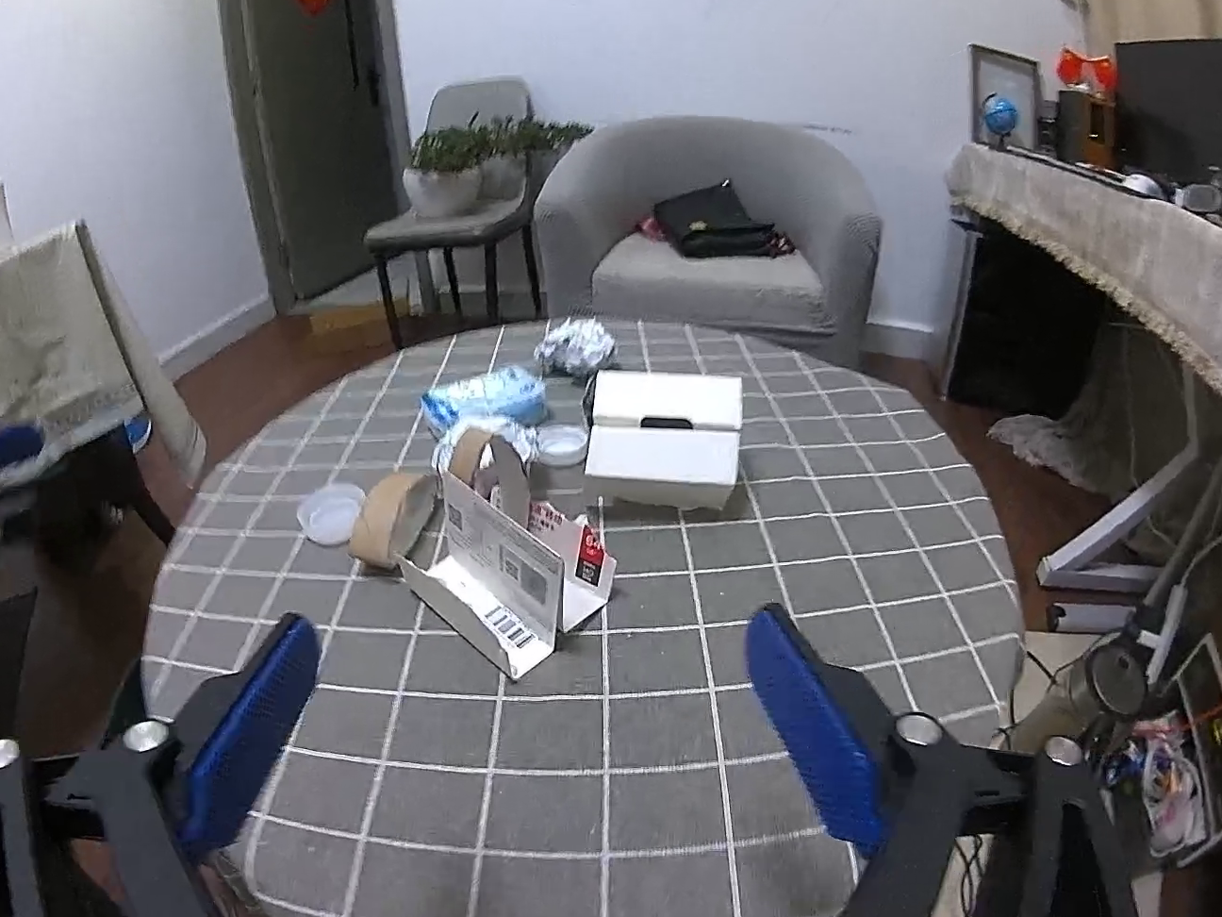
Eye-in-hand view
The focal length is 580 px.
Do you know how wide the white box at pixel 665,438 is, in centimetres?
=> 7.5cm.
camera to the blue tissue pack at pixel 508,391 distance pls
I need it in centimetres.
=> 38.3cm.
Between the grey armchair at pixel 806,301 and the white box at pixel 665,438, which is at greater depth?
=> The grey armchair.
